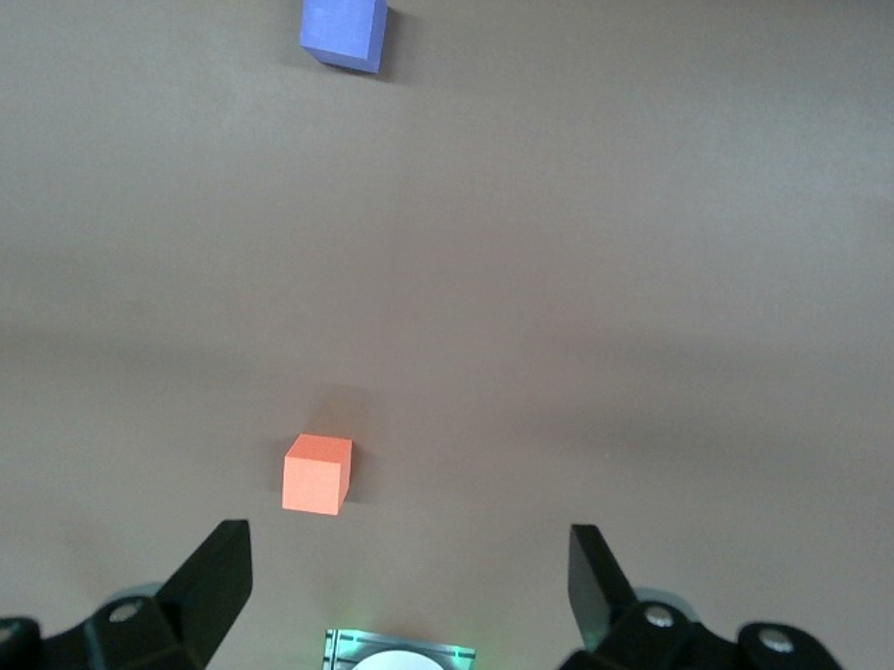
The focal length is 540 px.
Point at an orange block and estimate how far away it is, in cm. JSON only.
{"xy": [317, 461], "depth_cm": 57.0}
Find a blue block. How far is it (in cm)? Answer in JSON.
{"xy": [342, 31], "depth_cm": 45.7}
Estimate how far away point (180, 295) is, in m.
0.584
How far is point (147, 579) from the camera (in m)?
0.680
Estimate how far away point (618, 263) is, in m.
0.564
